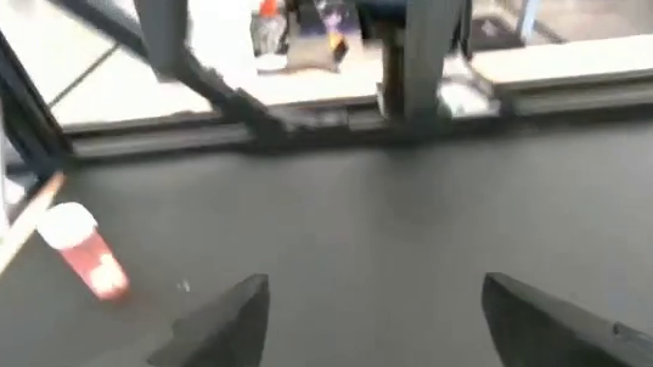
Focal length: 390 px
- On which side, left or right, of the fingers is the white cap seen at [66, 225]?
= left
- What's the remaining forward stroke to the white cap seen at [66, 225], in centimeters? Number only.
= 12.0
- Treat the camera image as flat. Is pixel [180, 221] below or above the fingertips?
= above
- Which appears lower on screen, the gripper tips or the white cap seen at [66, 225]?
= the gripper tips
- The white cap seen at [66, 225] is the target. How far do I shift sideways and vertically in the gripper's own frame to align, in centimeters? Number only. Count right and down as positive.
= (-17.2, 2.8)
